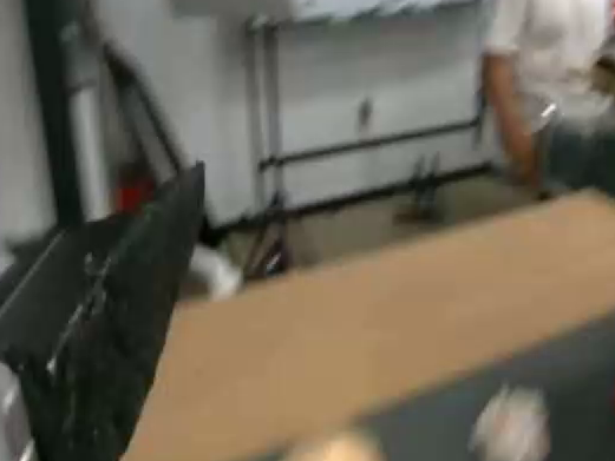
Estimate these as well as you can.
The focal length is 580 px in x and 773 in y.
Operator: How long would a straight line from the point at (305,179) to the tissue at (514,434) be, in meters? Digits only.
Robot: 2.759
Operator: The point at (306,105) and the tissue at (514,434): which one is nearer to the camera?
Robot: tissue at (514,434)
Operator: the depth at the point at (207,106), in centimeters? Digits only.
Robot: 289.3
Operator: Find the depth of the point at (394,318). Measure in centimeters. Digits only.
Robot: 66.9
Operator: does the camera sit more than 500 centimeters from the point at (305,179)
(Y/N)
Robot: N
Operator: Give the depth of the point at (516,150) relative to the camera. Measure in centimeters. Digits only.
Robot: 199.5
